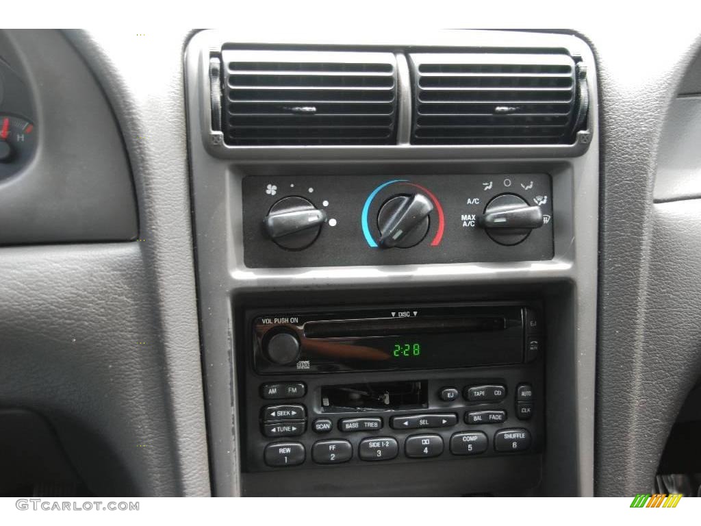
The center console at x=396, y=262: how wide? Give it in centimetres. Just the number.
24.8
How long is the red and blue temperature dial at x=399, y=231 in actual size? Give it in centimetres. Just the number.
5.0
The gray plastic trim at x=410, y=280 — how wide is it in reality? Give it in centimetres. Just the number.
24.4
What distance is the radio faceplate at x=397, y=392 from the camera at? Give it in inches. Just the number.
25.0
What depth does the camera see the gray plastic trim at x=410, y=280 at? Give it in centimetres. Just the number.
59.6
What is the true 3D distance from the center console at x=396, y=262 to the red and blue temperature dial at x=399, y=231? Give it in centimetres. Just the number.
2.6
